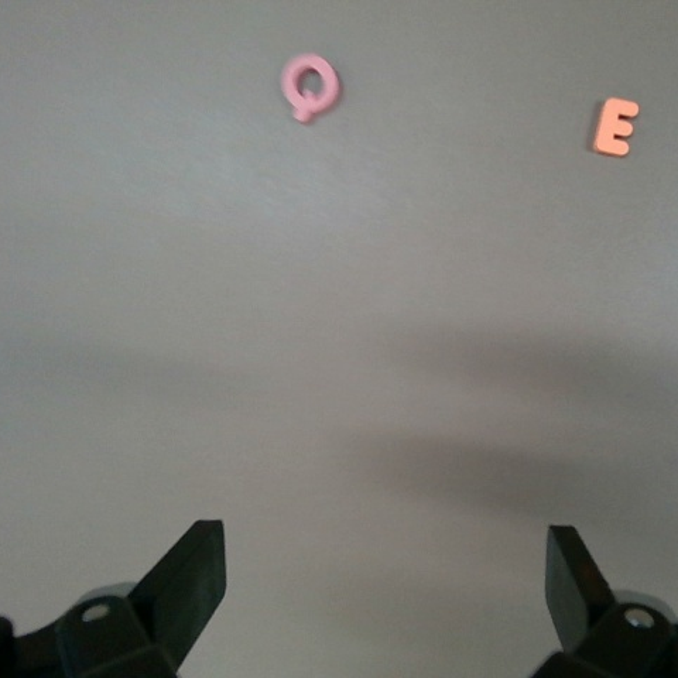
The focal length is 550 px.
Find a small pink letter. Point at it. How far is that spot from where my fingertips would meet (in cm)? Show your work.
Where the fingertips would meet: at (386, 552), depth ≈ 16.4 cm
Small pink letter: at (308, 105), depth ≈ 33.3 cm
Ahead = object depth − fingertip depth = 33.3 − 16.4 = 16.9 cm
Right of the fingertips ≈ -5.8 cm
Down from the fingertips ≈ -20.9 cm
Distance = √(ahead² + right² + down²) = √(16.9² + (-5.8)² + (-20.9)²) = 27.5 cm
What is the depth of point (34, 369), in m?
0.36
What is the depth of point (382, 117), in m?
0.34
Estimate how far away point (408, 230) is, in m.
0.35
